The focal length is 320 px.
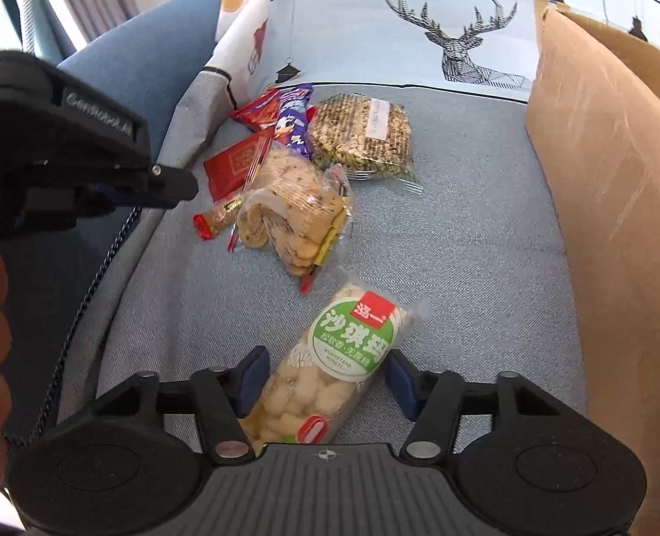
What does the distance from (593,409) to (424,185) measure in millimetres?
192

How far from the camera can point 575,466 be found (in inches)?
1.58

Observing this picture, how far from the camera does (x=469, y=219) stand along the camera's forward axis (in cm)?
20.9

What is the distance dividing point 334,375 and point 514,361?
0.107 metres

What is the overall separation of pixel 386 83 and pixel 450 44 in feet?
0.470

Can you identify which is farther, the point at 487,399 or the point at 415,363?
the point at 415,363

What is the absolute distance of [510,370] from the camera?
15.2 cm

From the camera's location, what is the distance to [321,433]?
0.112 m

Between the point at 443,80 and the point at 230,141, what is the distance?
0.822 feet

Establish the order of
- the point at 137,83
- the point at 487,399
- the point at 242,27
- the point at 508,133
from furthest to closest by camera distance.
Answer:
1. the point at 508,133
2. the point at 242,27
3. the point at 137,83
4. the point at 487,399

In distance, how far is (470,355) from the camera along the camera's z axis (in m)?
0.161

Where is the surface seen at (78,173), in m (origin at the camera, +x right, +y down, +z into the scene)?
(-0.098, -0.038, 0.095)

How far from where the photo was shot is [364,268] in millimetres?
201

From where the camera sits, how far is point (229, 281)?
0.695 ft

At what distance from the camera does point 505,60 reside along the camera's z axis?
325 millimetres

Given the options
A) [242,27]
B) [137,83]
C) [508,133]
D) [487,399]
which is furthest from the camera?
[508,133]

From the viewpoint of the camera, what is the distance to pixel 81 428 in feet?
0.165

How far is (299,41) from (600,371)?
1.655ft

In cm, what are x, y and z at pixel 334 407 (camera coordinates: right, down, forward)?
(0.2, 5.3, 11.5)

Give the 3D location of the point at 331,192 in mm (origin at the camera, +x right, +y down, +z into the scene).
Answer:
(1, -44, 186)

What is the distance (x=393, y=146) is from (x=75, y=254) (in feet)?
0.782

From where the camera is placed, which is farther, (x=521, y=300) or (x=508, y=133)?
(x=508, y=133)

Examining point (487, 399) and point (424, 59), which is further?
point (424, 59)
